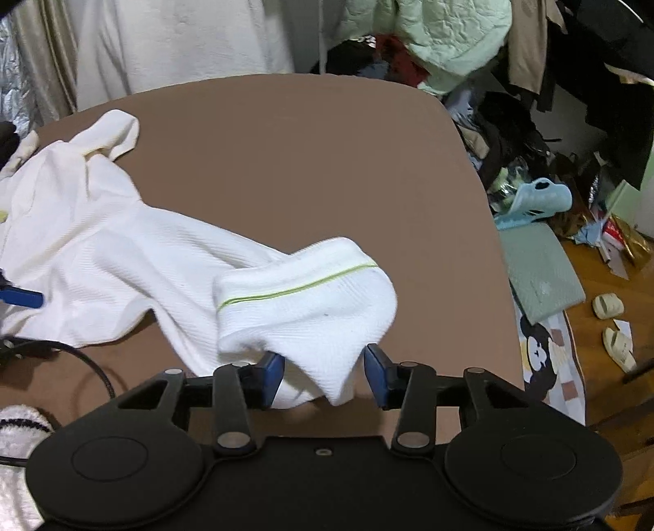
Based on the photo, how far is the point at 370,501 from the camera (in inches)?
1.61

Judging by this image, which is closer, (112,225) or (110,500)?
(110,500)

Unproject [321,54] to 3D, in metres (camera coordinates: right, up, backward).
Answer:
(0.007, 0.689, -0.708)

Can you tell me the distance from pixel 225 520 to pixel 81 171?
357 millimetres

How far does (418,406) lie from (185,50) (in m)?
0.938

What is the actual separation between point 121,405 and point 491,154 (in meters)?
1.023

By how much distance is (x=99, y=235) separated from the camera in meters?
0.198

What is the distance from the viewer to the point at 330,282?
0.151 m

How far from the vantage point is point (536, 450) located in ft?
0.147

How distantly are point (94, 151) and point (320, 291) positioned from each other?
34.7cm

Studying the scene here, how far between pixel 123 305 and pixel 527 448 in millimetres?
224

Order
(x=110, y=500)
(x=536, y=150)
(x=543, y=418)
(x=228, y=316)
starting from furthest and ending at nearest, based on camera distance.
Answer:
1. (x=536, y=150)
2. (x=228, y=316)
3. (x=543, y=418)
4. (x=110, y=500)

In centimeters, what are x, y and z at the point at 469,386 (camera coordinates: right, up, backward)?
(4.5, -3.0, -7.9)

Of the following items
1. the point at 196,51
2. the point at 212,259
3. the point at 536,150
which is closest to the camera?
the point at 212,259

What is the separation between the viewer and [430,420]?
0.208 feet

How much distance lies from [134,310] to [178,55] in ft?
2.704

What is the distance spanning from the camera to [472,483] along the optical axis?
4.1 cm

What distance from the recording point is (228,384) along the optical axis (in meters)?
0.084

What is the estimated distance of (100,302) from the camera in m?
0.179

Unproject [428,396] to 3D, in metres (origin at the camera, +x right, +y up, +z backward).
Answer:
(0.030, -0.031, -0.076)

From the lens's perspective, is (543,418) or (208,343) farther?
(208,343)

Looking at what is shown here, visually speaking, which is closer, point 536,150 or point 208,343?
point 208,343

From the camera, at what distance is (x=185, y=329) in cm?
15.5
